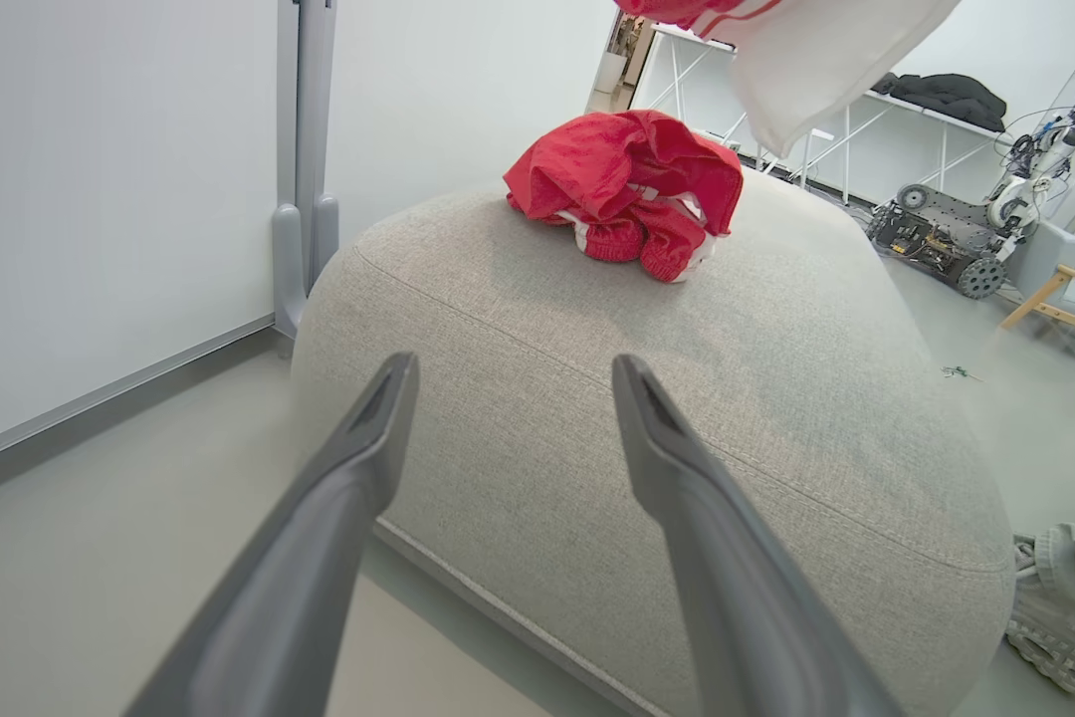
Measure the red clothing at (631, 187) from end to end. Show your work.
Physical size ≈ 15.9 cm
Endpoints: (542, 136), (718, 236)
Size in pixels = √((718 − 542)² + (236 − 136)²) = 202 px
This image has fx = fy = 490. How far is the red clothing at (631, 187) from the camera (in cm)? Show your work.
Distance from the camera = focal length × physical size ÷ size in pixels = 490 × 15.9 ÷ 202 = 38.6 cm
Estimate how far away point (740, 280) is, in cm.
42.6
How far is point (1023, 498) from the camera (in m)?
1.041
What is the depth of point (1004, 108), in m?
2.432
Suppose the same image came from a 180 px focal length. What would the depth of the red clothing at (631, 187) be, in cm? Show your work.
Distance from the camera = focal length × physical size ÷ size in pixels = 180 × 15.9 ÷ 202 = 14.2 cm
